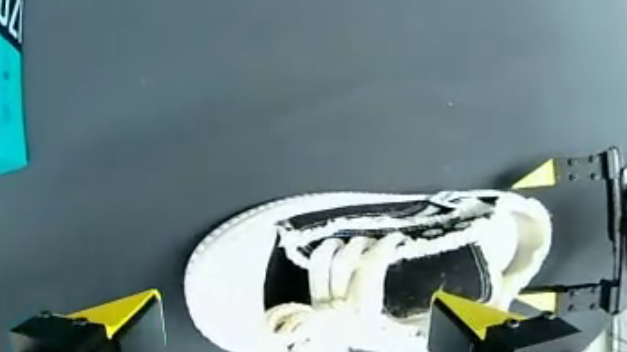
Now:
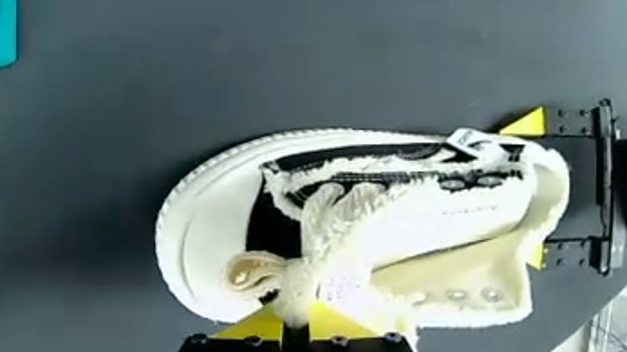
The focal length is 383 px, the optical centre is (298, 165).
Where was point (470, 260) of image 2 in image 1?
hidden
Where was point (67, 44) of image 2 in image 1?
[73, 146]
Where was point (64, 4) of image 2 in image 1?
[65, 109]
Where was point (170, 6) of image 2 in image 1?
[160, 108]
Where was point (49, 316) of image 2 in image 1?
out of view
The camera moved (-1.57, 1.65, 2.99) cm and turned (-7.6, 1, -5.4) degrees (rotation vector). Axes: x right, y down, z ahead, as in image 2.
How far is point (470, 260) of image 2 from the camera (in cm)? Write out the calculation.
In image 1: hidden, so can't triangulate
Estimated depth ≈ 19.0 cm
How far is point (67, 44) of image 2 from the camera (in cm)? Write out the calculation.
In image 1: (73, 146)
Lens distortion: too large to triangulate
Estimated depth ≈ 19.6 cm
